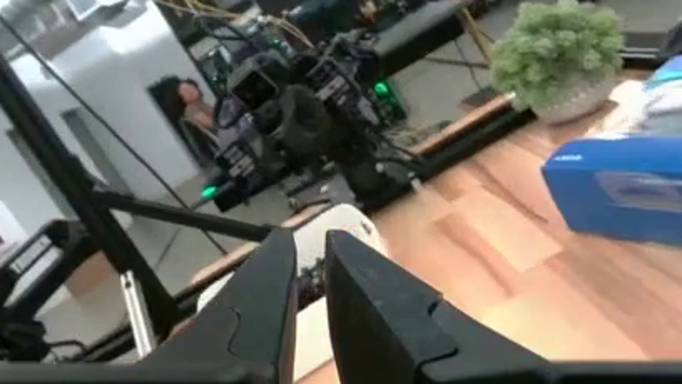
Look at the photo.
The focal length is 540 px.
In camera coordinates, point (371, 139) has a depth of 30.0 in.
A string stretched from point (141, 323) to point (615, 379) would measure 30.4 in.
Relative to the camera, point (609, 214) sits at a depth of 17.3 in.
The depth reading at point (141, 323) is 28.8 in.
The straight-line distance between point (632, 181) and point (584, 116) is 11.9 in.
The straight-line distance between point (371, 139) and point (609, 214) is 14.6 in.
